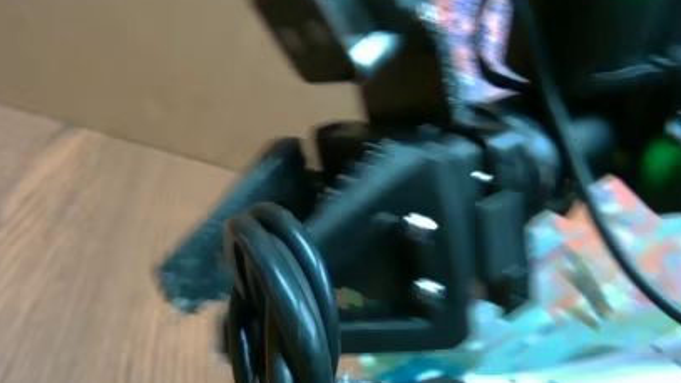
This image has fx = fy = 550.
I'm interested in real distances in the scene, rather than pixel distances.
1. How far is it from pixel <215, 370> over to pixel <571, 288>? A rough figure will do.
81 centimeters
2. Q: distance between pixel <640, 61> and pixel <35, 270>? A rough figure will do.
56 centimeters
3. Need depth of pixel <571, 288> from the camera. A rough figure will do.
109 centimeters
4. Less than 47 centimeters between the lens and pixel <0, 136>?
No
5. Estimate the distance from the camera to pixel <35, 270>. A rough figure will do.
54 centimeters
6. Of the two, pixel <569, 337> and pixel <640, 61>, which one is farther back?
Pixel <569, 337>
